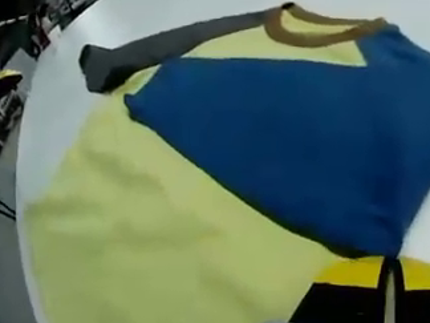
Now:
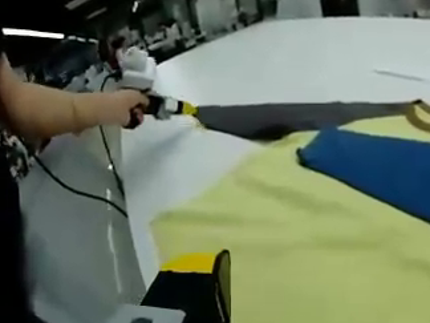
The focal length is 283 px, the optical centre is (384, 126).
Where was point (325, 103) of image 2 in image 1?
[188, 25]
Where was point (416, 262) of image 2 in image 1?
[226, 280]
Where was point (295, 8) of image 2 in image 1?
out of view
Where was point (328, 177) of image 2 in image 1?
[151, 133]
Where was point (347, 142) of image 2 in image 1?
[184, 76]
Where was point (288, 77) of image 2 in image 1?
[166, 4]
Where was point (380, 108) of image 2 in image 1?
[242, 20]
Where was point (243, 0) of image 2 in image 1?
out of view
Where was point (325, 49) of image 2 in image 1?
out of view
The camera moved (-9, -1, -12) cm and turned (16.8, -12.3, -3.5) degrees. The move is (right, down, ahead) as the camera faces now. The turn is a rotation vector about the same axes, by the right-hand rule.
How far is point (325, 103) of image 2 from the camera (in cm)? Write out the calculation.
Match in image 1: (188, 25)
Lens distortion: too large to triangulate
Depth by eye ≈ 51.0 cm
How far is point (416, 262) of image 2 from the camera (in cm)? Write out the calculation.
Match in image 1: (226, 280)
Lens distortion: too large to triangulate
Depth by eye ≈ 22.0 cm
